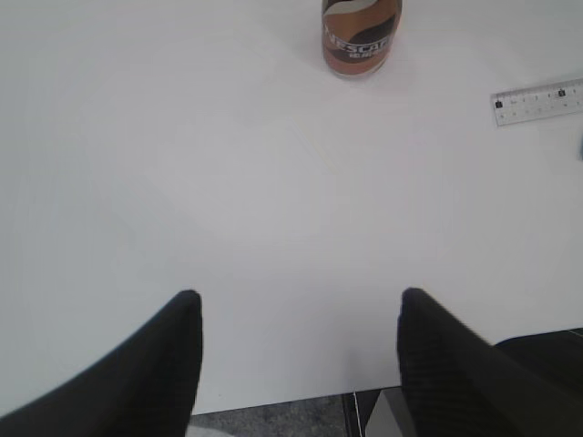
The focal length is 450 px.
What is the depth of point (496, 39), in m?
0.390
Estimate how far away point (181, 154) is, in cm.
40.0
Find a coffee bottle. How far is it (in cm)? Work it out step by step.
Pixel: (359, 27)
Endpoints: (322, 38), (392, 38)
Size in pixels = 392 - 322 = 70 px
Physical size ~ 5.2 cm
Depth = focal length * physical size / size in pixels = 450 * 5.2 / 70 = 33.4 cm
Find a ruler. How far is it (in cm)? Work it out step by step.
Pixel: (523, 105)
Endpoints: (536, 87), (541, 118)
Size in pixels = sqrt((541 - 536)**2 + (118 - 87)**2) = 31 px
Physical size ~ 2.7 cm
Depth = focal length * physical size / size in pixels = 450 * 2.7 / 31 = 39.2 cm
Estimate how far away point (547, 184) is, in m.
0.374
